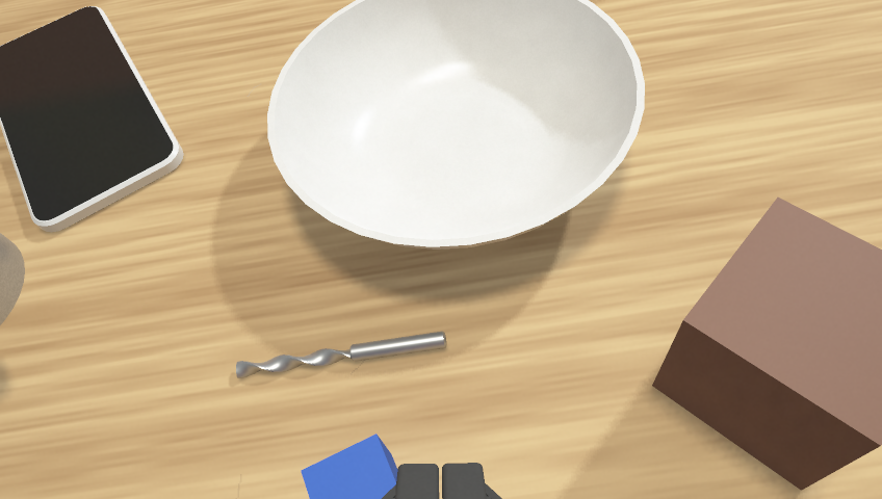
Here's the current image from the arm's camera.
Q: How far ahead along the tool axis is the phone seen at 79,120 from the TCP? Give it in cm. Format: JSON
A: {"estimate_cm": 21.0}
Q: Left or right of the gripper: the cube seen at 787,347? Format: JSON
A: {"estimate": "right"}
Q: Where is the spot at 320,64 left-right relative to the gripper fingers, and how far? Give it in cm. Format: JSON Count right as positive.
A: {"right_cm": -5.4}
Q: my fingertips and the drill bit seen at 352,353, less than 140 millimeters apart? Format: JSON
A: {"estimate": true}
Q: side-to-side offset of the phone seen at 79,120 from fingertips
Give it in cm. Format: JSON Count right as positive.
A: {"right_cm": -18.4}
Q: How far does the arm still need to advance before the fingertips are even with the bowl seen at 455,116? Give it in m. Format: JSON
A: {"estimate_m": 0.184}
